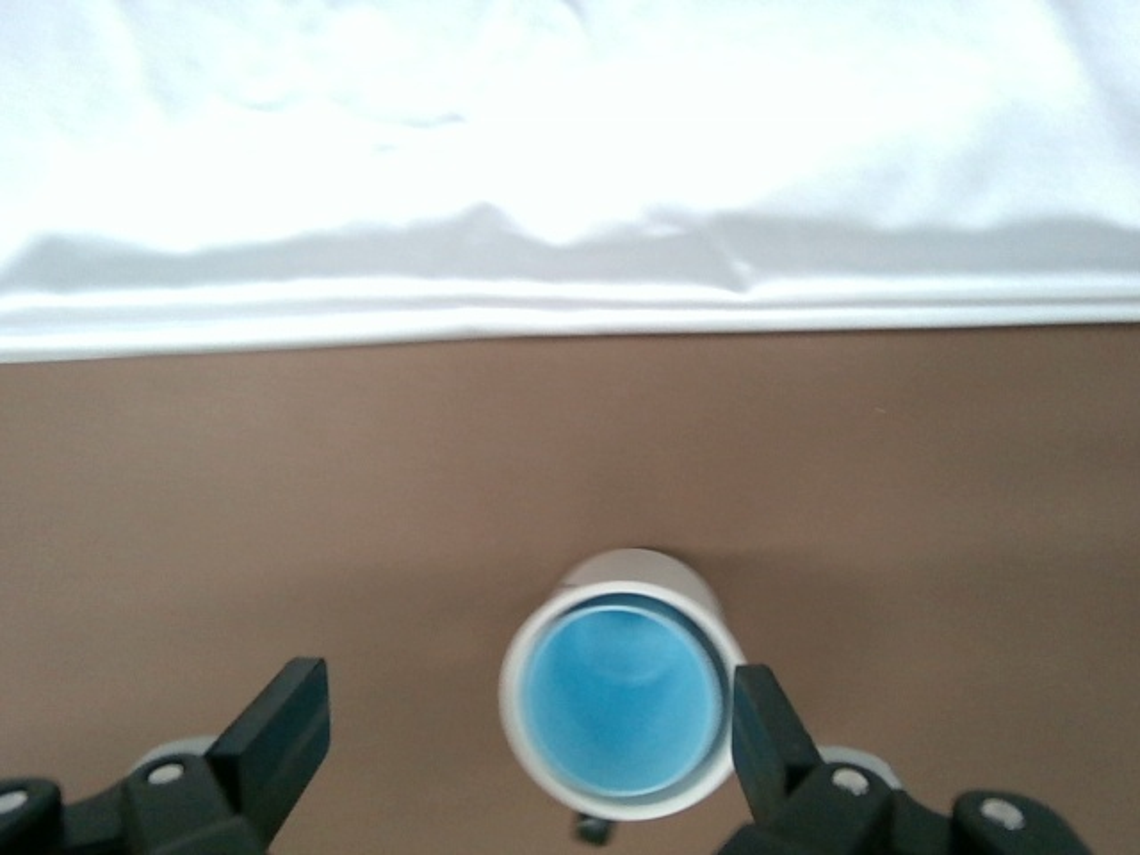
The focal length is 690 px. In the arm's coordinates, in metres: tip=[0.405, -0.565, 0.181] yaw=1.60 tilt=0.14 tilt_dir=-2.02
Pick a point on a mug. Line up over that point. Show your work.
Mug: at (615, 574)
Spot straight below the gripper: (581, 590)
Offset right in the picture: about 0.011 m
Offset up in the picture: about 0.001 m
Picture right, in the arm's axes = (cos(yaw), sin(yaw)) = (cos(1.60), sin(1.60)) = (-0.029, 1.000)
Picture up, in the arm's axes = (-sin(yaw), cos(yaw)) = (-1.000, -0.029)
Move = offset right * picture right + offset up * picture up = 0.011 * (-0.029, 1.000) + 0.001 * (-1.000, -0.029) = (-0.001, 0.011) m
Target = tip + move = (0.405, -0.565) + (-0.001, 0.011) = (0.404, -0.554) m
Length of the move = sqrt((-0.001)^2 + 0.011^2) = 0.011 m
Lined up to begin with (within 0.02 m)? 0.011 < 0.02, so yes
